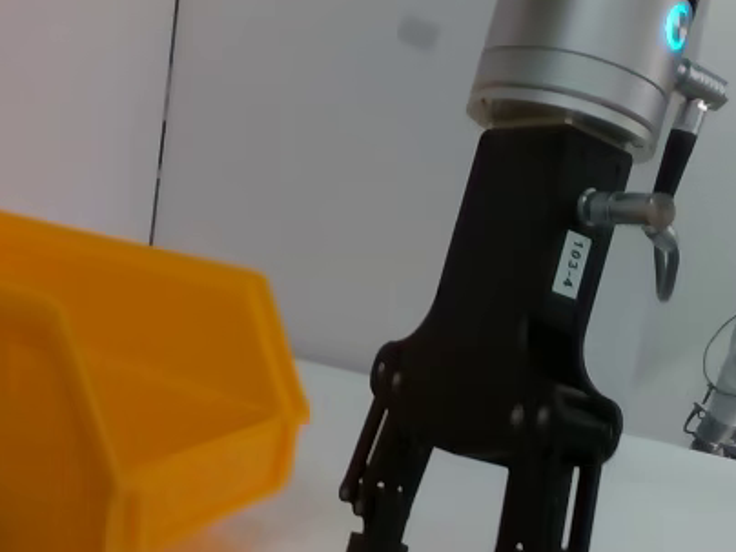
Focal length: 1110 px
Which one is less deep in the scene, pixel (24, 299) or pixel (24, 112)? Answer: pixel (24, 299)
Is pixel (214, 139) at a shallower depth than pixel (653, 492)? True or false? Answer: false
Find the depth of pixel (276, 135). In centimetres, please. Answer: 87.4
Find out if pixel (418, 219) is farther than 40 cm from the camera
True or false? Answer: true
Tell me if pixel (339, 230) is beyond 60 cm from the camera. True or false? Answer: true
